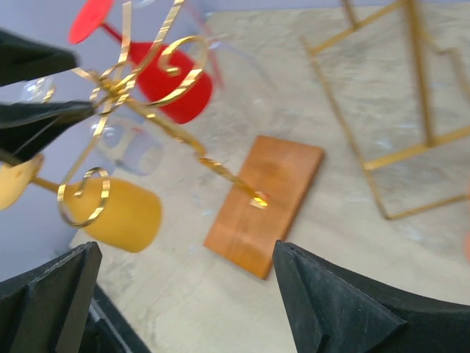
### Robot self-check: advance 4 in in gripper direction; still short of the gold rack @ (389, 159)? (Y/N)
Y

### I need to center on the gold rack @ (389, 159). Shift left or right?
Right

